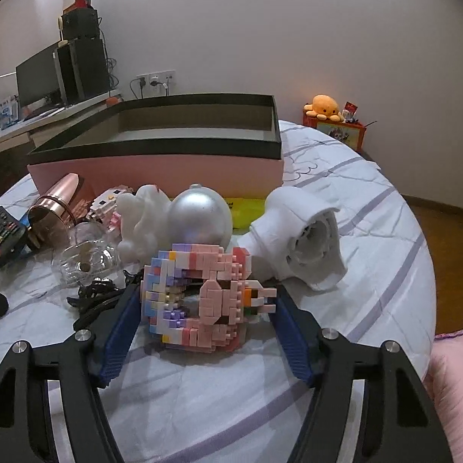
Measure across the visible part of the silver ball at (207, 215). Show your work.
True span ≈ 3.7 cm
Endpoints: (167, 216), (231, 215)
Span in pixels = √((231 − 167)² + (216 − 215)²) = 64 px
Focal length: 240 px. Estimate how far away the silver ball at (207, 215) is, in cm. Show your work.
Distance from the camera = focal length × true span / span in pixels = 240 × 3.7 / 64 = 13.9 cm
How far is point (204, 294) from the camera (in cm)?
9.7
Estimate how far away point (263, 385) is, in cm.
8.3
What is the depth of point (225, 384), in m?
0.09
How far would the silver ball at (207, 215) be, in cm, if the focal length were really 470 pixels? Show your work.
Distance from the camera = focal length × true span / span in pixels = 470 × 3.7 / 64 = 27.2 cm
